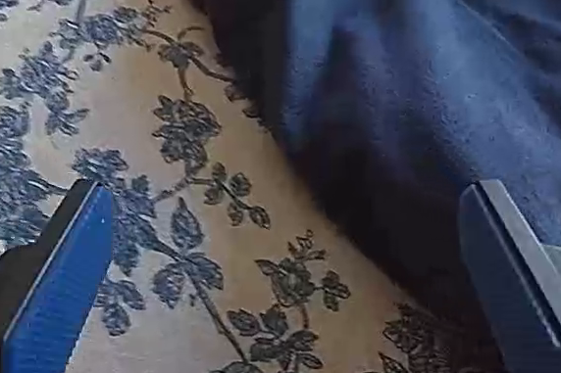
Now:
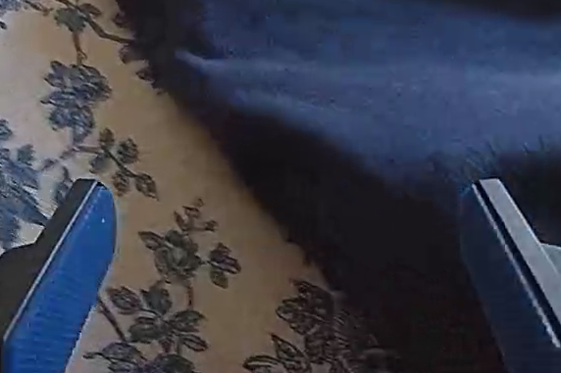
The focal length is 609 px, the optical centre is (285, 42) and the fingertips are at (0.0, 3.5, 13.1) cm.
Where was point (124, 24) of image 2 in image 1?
[225, 63]
